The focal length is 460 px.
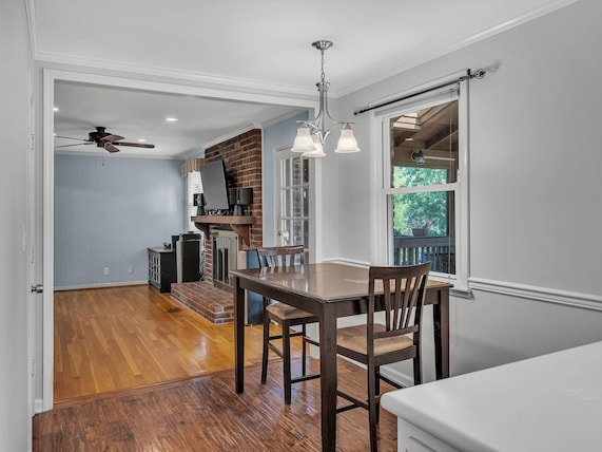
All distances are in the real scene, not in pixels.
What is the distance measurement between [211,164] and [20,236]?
478cm

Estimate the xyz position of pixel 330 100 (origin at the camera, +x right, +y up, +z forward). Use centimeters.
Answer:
(26, 111, 410)

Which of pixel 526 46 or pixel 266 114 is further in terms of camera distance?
pixel 266 114

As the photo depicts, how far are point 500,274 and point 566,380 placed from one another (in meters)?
1.57

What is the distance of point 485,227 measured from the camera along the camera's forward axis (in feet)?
8.99

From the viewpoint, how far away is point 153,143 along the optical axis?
7.03 meters

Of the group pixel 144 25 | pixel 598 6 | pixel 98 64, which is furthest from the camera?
pixel 98 64

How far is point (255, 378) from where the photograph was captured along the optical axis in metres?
3.52

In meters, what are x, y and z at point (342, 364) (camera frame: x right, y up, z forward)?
(0.34, -1.14, 3.81)

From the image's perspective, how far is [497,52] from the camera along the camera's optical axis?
8.70 feet

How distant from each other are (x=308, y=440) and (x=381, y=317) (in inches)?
50.2

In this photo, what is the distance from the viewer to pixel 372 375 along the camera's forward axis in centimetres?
227

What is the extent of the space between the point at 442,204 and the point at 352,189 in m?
0.93

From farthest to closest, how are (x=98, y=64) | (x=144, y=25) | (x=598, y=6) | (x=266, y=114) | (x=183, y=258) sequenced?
(x=183, y=258)
(x=266, y=114)
(x=98, y=64)
(x=144, y=25)
(x=598, y=6)

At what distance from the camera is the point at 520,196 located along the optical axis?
8.30 ft

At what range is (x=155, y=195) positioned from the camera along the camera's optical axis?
8387 mm

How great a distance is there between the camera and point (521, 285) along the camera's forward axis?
252 centimetres

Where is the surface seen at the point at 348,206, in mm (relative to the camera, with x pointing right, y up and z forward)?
(405, 167, 3961)

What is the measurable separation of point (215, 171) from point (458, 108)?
13.1ft

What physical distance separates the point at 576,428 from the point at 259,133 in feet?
16.4

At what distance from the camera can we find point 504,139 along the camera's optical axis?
261 cm

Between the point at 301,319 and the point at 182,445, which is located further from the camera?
the point at 301,319

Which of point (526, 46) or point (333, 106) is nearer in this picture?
point (526, 46)
